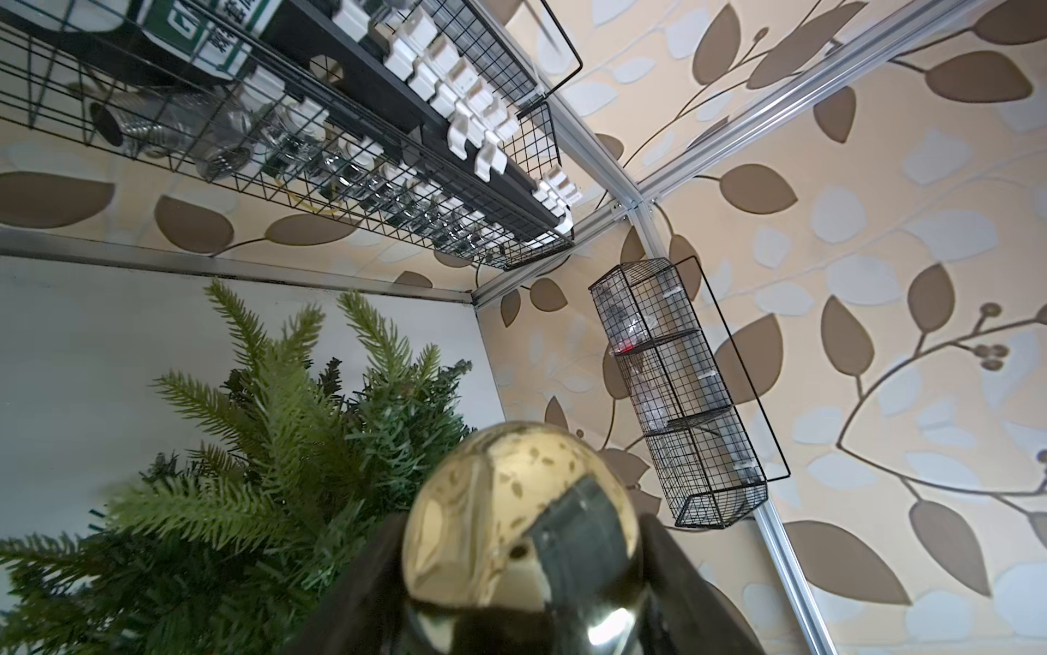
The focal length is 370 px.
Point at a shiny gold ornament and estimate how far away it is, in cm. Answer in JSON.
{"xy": [521, 537], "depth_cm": 6.9}
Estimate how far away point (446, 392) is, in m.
0.187
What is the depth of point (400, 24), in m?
0.168
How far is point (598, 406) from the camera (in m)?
0.746
